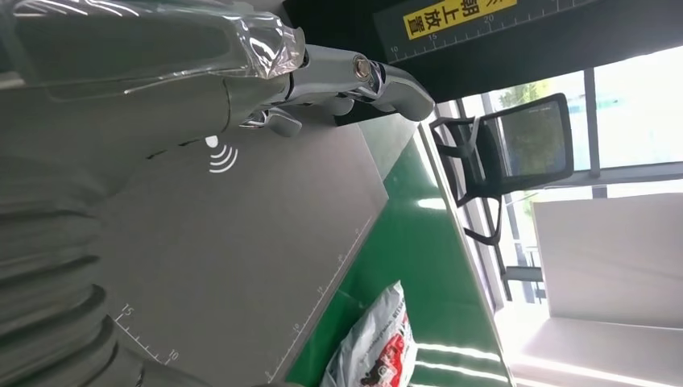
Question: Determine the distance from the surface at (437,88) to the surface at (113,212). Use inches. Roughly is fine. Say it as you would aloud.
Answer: Ten inches

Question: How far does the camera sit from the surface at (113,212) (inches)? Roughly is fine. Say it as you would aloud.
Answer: Eight inches

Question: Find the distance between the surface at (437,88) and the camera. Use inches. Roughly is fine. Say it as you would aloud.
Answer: Twelve inches

